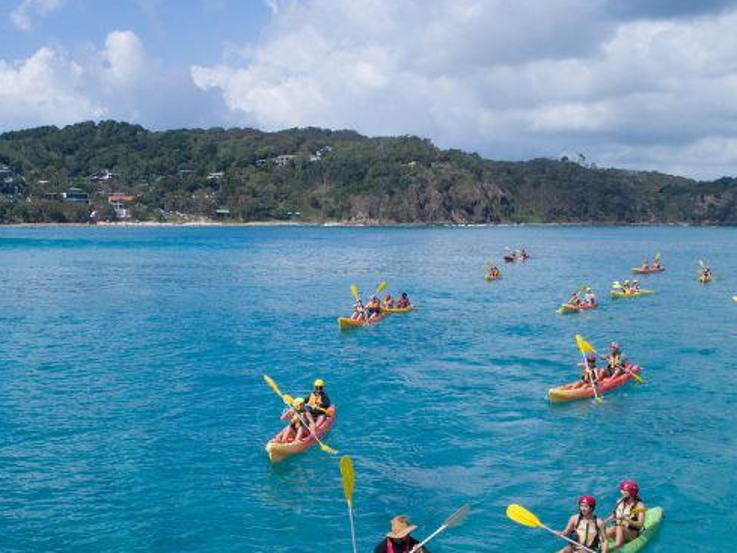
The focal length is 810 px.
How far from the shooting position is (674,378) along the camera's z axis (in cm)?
3894

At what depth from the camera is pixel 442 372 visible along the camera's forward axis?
1550 inches

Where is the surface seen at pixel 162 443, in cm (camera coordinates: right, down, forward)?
(-700, 568, 2657)

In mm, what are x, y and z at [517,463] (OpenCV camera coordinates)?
(4605, 5885, 25707)

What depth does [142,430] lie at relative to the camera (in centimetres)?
2801

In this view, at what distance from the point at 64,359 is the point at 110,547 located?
79.8 ft

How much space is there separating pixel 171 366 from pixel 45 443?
13996 millimetres

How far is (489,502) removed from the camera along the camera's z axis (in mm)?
22366

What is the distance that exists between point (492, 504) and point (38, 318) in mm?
41841

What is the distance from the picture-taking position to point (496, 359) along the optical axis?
43.3m

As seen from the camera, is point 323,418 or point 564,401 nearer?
point 323,418

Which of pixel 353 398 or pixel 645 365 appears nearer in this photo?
pixel 353 398

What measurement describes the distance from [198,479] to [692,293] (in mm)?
64931

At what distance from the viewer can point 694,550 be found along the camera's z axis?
20.0 meters

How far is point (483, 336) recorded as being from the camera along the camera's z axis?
5092cm

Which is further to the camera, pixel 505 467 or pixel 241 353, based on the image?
pixel 241 353

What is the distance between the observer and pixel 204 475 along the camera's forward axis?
2371 cm

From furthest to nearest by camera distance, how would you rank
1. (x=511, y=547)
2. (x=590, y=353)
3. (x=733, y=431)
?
1. (x=590, y=353)
2. (x=733, y=431)
3. (x=511, y=547)

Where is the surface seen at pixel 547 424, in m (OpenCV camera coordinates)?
(6.53, 5.50, 30.56)

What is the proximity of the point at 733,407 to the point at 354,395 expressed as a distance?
1487 cm

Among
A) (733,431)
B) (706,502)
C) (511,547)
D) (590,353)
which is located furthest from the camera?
(590,353)

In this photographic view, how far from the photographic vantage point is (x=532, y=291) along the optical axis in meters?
79.2

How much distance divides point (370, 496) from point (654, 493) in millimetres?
8099
